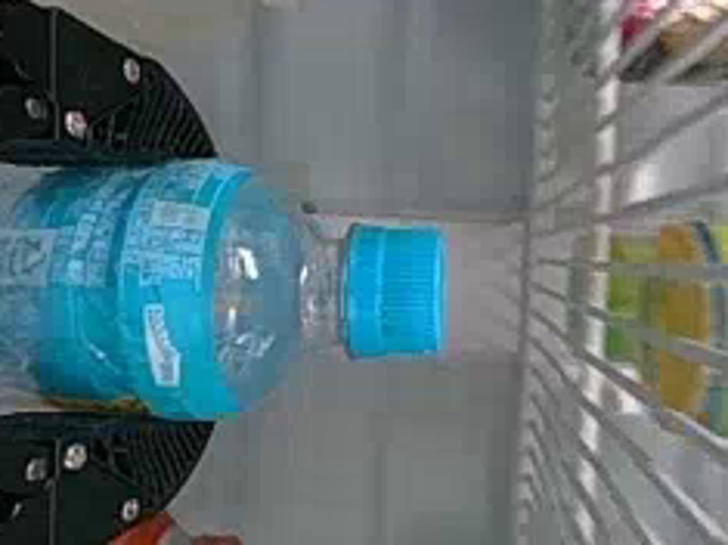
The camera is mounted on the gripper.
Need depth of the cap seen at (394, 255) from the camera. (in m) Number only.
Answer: 0.157
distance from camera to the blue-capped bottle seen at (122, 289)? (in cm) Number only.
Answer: 13.7
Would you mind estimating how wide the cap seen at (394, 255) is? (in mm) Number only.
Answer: 23
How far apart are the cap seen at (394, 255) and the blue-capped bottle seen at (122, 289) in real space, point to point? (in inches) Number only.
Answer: 2.3
